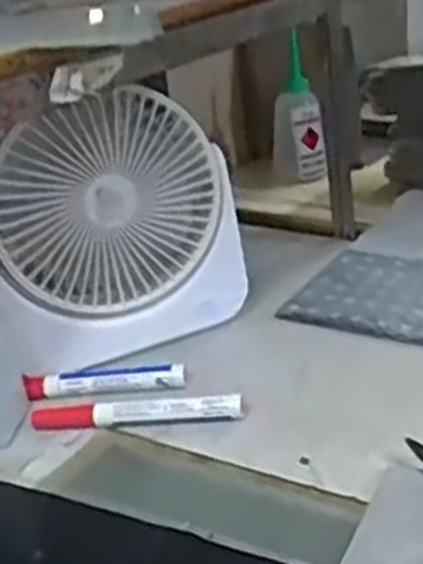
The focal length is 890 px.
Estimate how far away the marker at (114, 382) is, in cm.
62.2
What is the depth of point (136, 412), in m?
0.58
